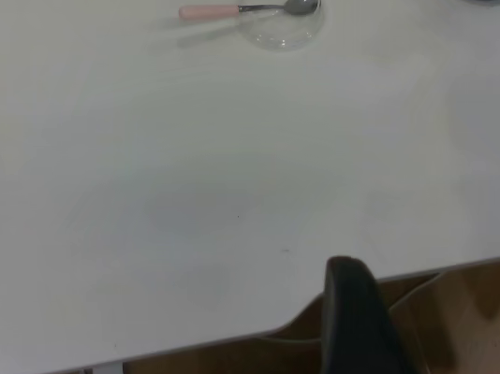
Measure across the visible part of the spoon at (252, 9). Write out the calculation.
Actual size ≈ 14.0 cm
Endpoints: (181, 18), (320, 1)
Size in pixels = √((320 − 181)² + (18 − 1)²) = 140 px
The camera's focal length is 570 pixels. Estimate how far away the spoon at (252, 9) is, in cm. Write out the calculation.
Distance from the camera = focal length × actual size ÷ size in pixels = 570 × 14.0 ÷ 140 = 57.0 cm
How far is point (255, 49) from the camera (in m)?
0.56
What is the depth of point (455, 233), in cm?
47.9
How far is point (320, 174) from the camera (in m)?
0.50
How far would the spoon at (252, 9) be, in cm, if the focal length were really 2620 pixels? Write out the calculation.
Distance from the camera = focal length × actual size ÷ size in pixels = 2620 × 14.0 ÷ 140 = 262.0 cm
